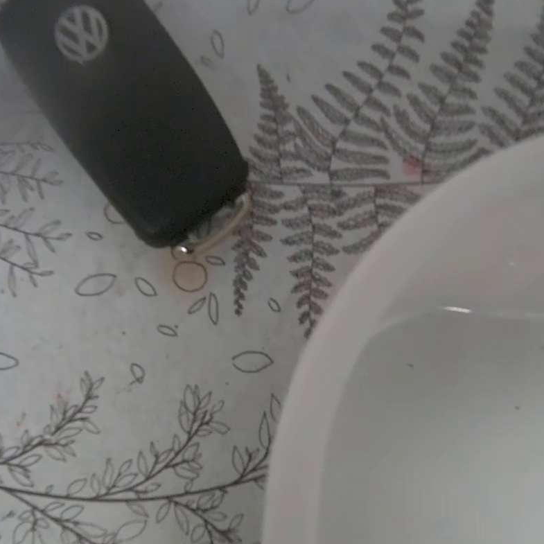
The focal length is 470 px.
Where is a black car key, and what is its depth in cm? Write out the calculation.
Pixel: (111, 81)
Endpoints: (63, 140), (183, 55)
Span in the image = sqrt((183 - 63)^2 + (140 - 55)^2) = 147 px
True span: about 3.3 cm
Distance = focal length * true span / span in the image = 470 * 3.3 / 147 = 10.6 cm
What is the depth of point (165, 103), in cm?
10.8
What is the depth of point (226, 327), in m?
0.125
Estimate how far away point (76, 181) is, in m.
0.123
